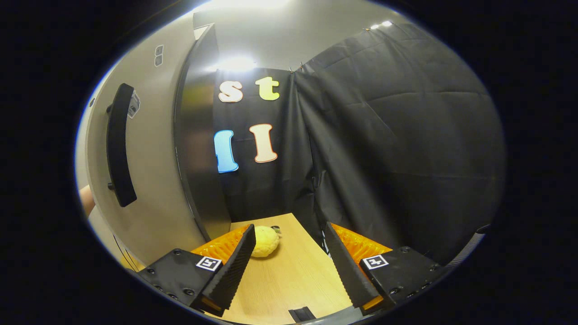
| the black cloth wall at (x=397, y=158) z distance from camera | 46 cm. |
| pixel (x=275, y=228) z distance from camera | 66 cm. |
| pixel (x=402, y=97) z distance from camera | 38 cm. |
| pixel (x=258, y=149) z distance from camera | 95 cm. |
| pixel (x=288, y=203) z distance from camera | 104 cm. |
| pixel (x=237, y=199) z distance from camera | 87 cm. |
